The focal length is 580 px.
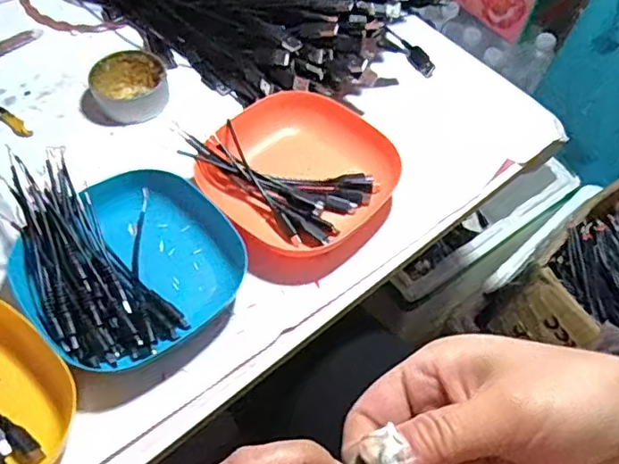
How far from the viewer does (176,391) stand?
1.218 ft

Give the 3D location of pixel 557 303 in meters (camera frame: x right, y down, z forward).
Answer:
(0.262, 0.076, 0.617)

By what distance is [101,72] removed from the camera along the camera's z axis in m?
0.504

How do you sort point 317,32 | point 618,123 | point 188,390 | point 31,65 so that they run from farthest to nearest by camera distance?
point 618,123 → point 31,65 → point 317,32 → point 188,390

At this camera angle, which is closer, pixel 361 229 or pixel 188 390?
pixel 188 390

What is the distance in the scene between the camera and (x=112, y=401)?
362mm

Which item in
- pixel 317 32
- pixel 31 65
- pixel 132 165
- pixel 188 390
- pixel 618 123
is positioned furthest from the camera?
pixel 618 123

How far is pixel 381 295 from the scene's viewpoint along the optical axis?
0.791m

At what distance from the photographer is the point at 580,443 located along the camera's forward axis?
217 mm

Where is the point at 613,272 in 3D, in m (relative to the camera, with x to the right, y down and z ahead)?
(0.332, 0.044, 0.640)

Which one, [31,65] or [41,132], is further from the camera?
[31,65]

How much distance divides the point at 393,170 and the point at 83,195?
0.231 meters

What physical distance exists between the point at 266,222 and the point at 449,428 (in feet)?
0.822

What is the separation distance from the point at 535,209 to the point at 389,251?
46.7 centimetres

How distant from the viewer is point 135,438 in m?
0.356

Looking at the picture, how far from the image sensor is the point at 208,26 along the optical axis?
1.717ft

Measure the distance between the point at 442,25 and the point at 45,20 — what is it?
0.699 m

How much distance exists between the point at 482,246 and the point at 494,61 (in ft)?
1.285

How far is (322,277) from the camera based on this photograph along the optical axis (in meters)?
0.418

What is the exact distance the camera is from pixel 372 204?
449mm

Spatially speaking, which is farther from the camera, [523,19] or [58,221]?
[523,19]

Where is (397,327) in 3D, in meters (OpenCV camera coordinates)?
(0.119, 0.130, 0.794)

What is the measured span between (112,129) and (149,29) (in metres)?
0.120
